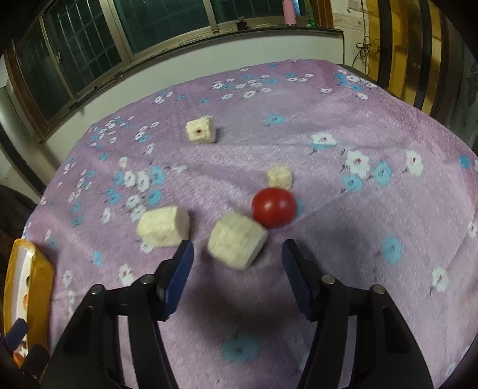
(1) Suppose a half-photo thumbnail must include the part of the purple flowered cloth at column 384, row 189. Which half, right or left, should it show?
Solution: right
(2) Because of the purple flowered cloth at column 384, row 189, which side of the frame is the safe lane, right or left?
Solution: left
